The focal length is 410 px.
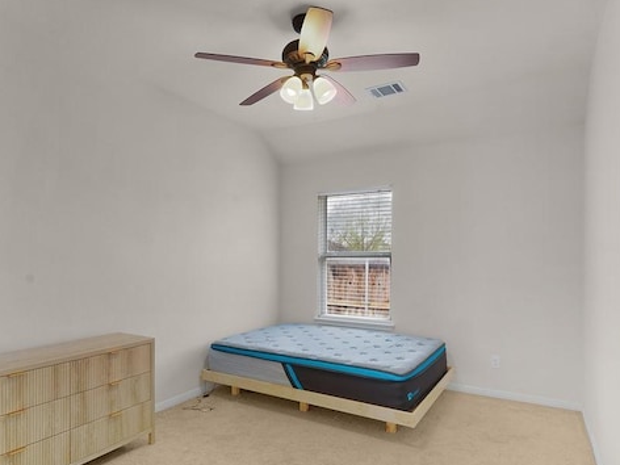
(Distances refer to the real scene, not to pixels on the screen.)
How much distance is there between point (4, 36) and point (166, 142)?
4.23 feet

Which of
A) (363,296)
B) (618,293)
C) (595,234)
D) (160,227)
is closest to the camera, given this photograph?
(618,293)

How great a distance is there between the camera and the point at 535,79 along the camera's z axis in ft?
10.8

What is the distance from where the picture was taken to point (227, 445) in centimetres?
272

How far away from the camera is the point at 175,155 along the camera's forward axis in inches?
141

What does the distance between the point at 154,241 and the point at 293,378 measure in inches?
63.1

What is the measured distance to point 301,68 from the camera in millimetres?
2449

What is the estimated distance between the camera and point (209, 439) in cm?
281

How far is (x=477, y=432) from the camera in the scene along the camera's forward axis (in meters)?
3.00

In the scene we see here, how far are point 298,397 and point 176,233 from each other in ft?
5.66

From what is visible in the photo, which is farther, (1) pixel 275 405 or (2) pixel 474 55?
(1) pixel 275 405

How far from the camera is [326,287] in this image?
4769 millimetres

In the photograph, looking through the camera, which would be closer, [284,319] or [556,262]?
[556,262]

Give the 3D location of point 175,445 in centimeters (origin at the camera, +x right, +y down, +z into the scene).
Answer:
(-92, 146, 271)

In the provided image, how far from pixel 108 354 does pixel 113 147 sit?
153 centimetres

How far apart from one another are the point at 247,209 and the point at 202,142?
881 millimetres

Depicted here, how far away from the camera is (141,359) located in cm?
272

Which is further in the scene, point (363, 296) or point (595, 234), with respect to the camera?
point (363, 296)

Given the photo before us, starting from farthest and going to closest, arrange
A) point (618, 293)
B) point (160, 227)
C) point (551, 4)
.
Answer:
point (160, 227)
point (551, 4)
point (618, 293)

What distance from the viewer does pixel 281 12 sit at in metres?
2.37

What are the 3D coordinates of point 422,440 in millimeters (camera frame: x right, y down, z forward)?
(775, 1447, 2842)

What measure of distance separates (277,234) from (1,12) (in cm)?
319

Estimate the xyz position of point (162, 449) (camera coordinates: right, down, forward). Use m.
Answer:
(-0.99, 1.45, 2.65)
